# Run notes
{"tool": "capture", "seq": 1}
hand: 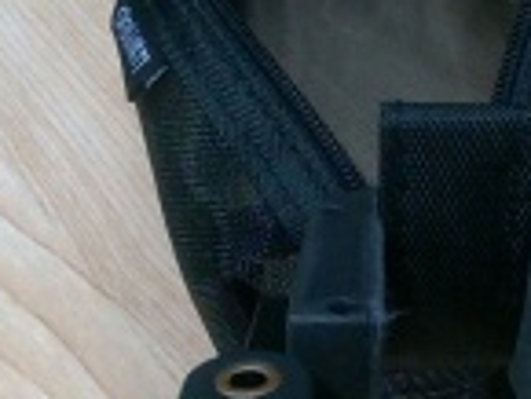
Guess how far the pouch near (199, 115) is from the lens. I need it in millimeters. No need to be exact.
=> Around 121mm.
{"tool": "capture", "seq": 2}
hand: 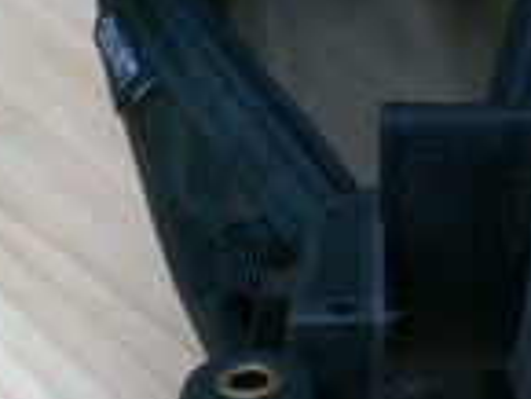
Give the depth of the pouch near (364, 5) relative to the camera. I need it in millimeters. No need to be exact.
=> The camera is 247mm from the pouch near (364, 5).
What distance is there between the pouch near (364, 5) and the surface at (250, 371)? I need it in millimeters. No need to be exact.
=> It's about 192mm.
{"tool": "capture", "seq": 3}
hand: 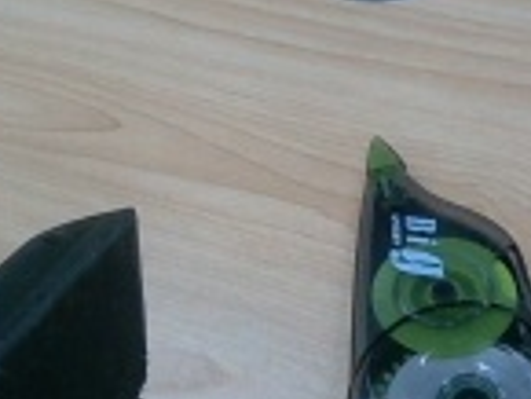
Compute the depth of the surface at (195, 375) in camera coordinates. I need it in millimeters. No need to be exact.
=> That's 178mm.
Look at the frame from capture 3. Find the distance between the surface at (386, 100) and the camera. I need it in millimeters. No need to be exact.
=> 230mm from the camera.
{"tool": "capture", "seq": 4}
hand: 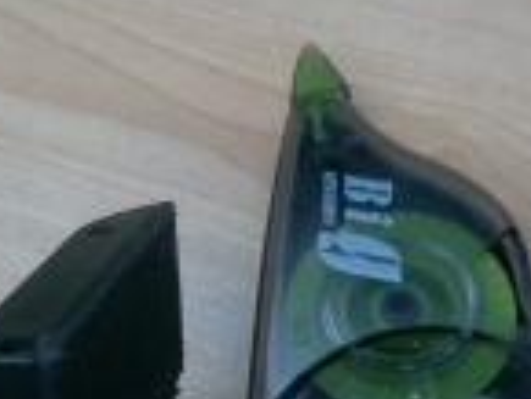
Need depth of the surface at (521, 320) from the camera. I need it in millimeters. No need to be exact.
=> 101mm or so.
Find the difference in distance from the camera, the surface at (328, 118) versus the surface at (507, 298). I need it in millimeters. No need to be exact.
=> It's 23mm deeper.
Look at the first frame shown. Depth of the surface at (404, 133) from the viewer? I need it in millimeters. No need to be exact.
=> The surface at (404, 133) sits about 87mm away.
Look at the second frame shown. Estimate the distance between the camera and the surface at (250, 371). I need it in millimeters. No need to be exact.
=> Its depth is about 74mm.
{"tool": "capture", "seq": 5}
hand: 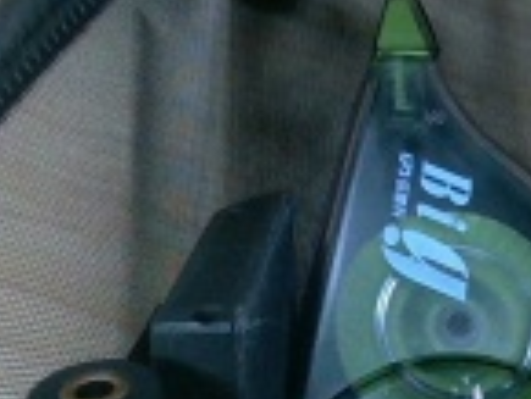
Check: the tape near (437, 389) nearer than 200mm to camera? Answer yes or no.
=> yes
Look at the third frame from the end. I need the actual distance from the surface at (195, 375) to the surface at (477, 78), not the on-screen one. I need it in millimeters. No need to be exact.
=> Looks like 120mm.
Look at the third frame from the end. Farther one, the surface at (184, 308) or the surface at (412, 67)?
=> Probably the surface at (412, 67).
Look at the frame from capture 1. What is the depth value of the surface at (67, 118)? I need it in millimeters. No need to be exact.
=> It's 226mm away.
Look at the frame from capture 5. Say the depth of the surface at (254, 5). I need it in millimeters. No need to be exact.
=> I'd say 153mm.
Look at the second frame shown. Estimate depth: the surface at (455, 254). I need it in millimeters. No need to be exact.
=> 90mm or so.
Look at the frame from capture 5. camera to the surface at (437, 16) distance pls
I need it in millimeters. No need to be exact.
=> Its depth is about 151mm.
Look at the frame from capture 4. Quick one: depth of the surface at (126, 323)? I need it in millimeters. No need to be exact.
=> 81mm.
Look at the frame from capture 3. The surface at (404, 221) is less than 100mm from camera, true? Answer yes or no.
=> no
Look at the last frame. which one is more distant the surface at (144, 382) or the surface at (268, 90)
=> Farther: the surface at (268, 90)
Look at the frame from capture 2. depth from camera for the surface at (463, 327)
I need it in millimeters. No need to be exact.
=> Looks like 93mm.
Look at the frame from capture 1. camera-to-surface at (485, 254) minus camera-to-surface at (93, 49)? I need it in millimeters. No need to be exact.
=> My estimate is -156mm.
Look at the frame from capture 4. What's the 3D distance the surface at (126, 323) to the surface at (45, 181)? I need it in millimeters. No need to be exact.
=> Straight line: 66mm.
